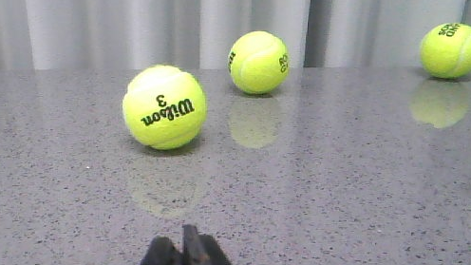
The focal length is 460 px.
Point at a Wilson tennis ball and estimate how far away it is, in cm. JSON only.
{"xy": [450, 48], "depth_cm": 55.0}
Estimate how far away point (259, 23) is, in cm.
64.8
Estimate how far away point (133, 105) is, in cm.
37.0
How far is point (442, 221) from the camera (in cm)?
28.3
